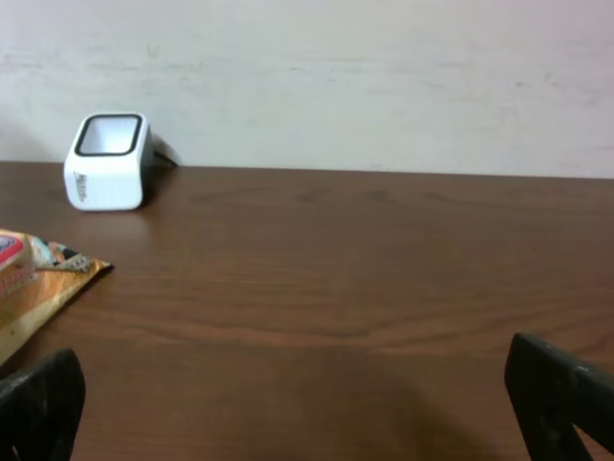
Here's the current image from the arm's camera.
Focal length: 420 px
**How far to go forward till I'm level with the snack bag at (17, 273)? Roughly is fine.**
19 cm along the approach axis.

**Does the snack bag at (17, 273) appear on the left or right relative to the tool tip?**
Should be left.

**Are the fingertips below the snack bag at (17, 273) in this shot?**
Yes.

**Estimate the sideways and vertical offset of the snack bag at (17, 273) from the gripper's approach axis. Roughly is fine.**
Move the gripper 20 cm to the left and 9 cm down.

